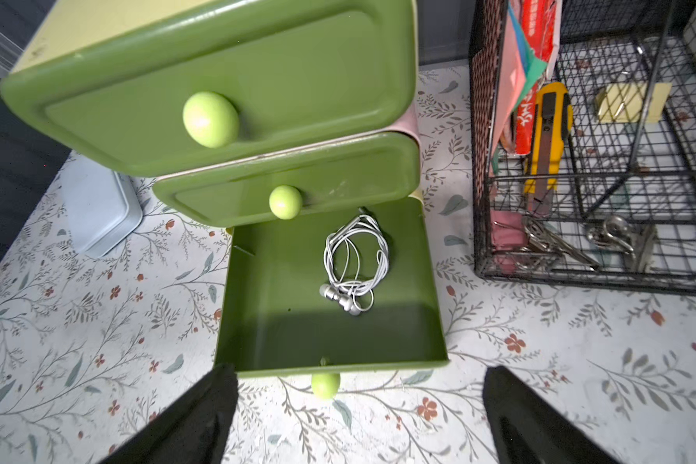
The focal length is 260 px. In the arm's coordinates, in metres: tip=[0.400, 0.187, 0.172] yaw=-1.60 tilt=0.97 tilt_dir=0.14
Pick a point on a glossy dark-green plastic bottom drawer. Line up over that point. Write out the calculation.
Glossy dark-green plastic bottom drawer: at (284, 328)
Going straight down, the gripper lands at: (407, 378)
Offset right in the image ≈ -0.121 m
Offset up in the image ≈ 0.040 m
Image right, in the arm's axes = (cos(yaw), sin(yaw)) = (cos(-1.60), sin(-1.60)) = (-0.029, -1.000)
Image up, in the arm's axes = (-sin(yaw), cos(yaw)) = (1.000, -0.029)
Move = offset right × image right + offset up × image up = -0.121 × (-0.029, -1.000) + 0.040 × (1.000, -0.029) = (0.044, 0.120) m
Target = tip + move = (0.400, 0.187) + (0.044, 0.120) = (0.444, 0.307) m
Length of the move = √(0.044² + 0.120²) = 0.128 m
Lined up before the move (within 0.02 m)? 0.128 ≥ 0.02, so no
